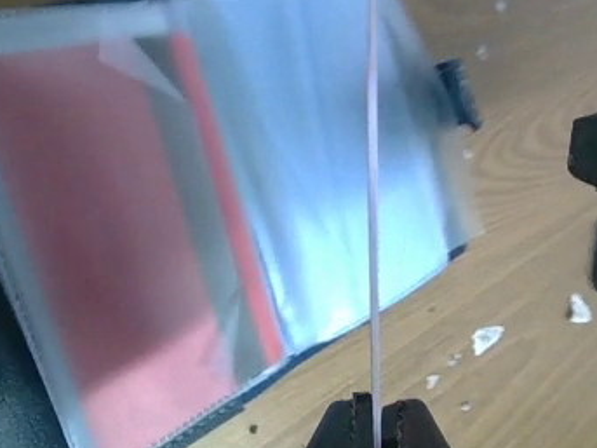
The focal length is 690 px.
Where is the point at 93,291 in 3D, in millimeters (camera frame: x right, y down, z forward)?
(-42, 14, 145)

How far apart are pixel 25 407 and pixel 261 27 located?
0.340 feet

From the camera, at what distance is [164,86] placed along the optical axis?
0.158 meters

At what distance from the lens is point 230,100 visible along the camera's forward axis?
16.9 centimetres

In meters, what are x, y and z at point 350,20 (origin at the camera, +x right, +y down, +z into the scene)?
(0.015, -0.059, 0.196)

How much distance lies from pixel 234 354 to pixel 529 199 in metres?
0.155

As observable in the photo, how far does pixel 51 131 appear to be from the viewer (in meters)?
0.142

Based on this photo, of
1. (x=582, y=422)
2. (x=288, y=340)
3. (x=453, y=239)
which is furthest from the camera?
(x=582, y=422)

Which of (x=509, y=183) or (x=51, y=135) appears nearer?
(x=51, y=135)

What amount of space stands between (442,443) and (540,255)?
0.687 ft

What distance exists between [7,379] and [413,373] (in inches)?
4.82

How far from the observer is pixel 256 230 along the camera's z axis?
0.171 m

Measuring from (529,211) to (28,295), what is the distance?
7.67 inches

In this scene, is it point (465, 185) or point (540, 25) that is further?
point (540, 25)

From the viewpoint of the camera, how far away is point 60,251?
142 millimetres

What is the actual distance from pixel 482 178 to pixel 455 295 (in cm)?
4.7

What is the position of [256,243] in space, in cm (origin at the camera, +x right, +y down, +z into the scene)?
(-1.0, 0.5, 17.1)

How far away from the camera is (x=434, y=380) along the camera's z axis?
22.5 cm

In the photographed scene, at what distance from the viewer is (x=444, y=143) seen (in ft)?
0.729

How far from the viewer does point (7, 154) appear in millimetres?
136

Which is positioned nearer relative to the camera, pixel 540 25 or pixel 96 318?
pixel 96 318

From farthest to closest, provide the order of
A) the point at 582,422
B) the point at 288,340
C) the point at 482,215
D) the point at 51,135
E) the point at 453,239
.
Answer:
the point at 582,422
the point at 482,215
the point at 453,239
the point at 288,340
the point at 51,135

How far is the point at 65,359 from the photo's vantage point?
141 mm
